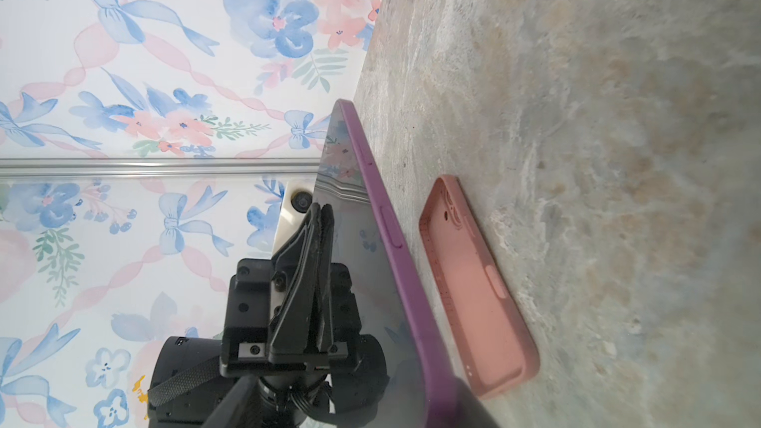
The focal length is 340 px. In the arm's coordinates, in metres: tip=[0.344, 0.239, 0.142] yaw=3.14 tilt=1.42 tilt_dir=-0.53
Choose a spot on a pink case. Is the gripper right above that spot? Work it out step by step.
Pink case: at (476, 288)
Spot straight below the gripper: (702, 361)
Gap right in the image ~ -0.137 m
Gap up in the image ~ 0.000 m
Image right, in the arm's axes = (cos(yaw), sin(yaw)) = (cos(3.14), sin(3.14)) = (-1.000, 0.002)
Image up, in the arm's axes = (-sin(yaw), cos(yaw)) = (-0.002, -1.000)
Move = gap right * image right + gap up * image up = -0.137 * (-1.000, 0.002) + 0.000 * (-0.002, -1.000) = (0.137, 0.000) m
Target = tip + move = (0.344, 0.239) + (0.137, 0.000) = (0.481, 0.239) m
Length of the move = sqrt(0.137**2 + 0.000**2) = 0.137 m
Lined up (within 0.02 m)? 0.137 >= 0.02, so no
